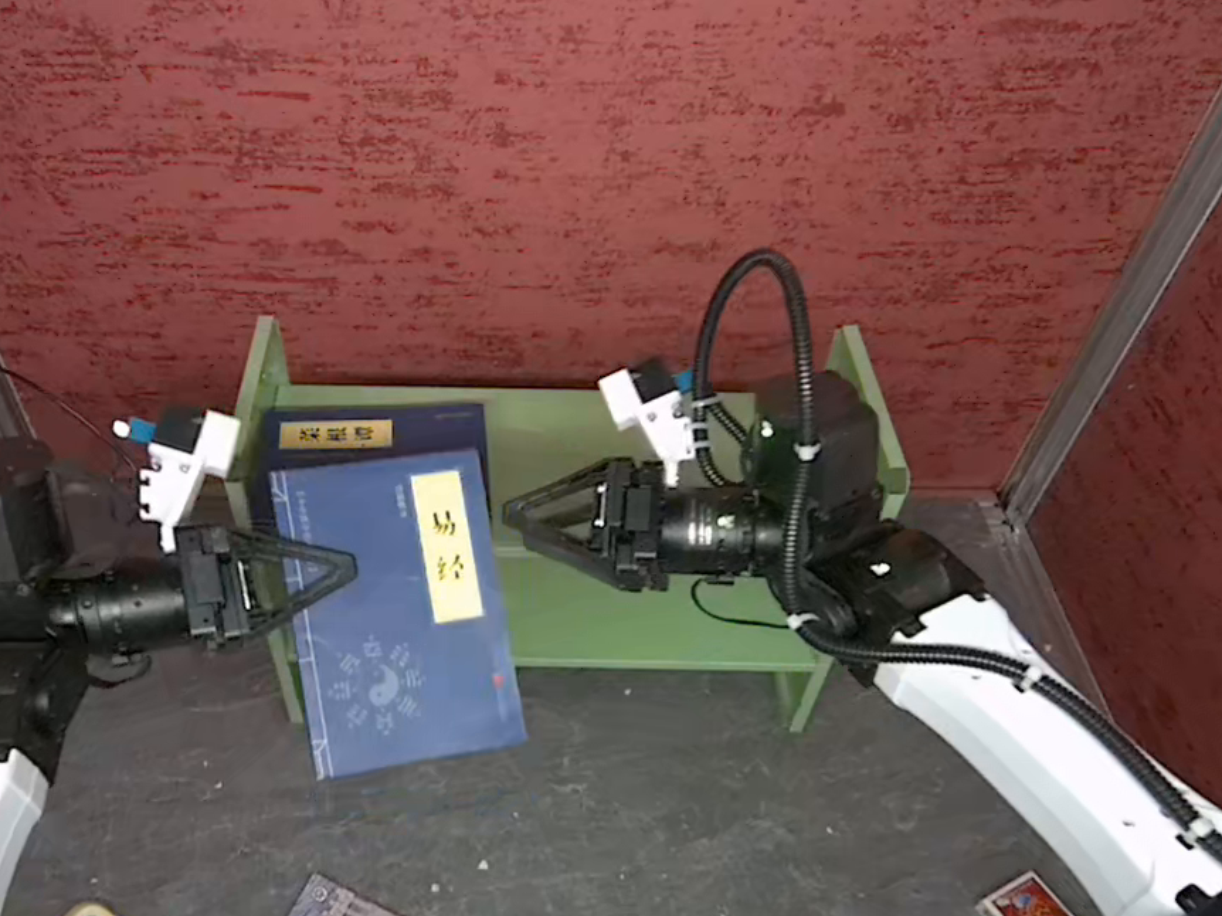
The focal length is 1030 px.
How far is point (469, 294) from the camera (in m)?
1.051
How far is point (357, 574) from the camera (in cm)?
62.3
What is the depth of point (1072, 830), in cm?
49.2
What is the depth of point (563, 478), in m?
0.645
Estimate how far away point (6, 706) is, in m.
0.482
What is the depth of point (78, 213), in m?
0.988
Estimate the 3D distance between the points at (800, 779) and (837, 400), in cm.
53.1
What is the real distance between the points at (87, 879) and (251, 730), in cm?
20.0
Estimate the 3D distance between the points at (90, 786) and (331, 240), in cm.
58.1
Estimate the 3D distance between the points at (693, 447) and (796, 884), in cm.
46.7
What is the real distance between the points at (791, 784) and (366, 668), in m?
0.551
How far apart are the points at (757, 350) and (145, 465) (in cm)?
72.8
